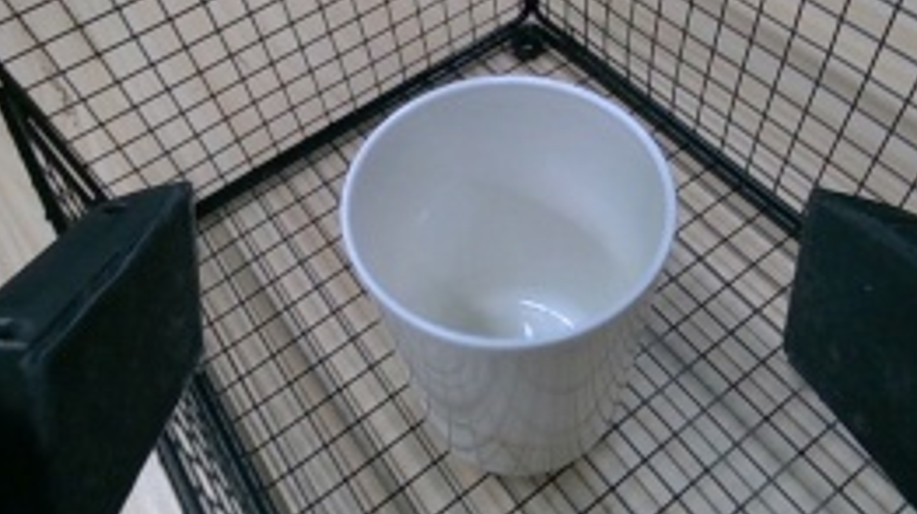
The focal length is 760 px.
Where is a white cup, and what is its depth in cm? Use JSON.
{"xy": [509, 194], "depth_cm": 22.1}
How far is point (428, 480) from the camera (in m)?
0.238
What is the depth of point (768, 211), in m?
0.278
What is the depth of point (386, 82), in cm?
34.8
